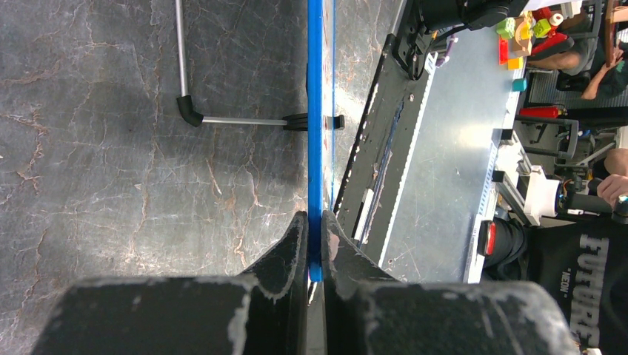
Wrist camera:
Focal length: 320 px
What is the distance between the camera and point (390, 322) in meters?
0.031m
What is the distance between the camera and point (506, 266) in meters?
1.020m
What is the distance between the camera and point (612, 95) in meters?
2.773m
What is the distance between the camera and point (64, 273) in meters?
0.205m
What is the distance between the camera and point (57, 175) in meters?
0.198m
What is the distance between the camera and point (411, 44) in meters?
0.455m
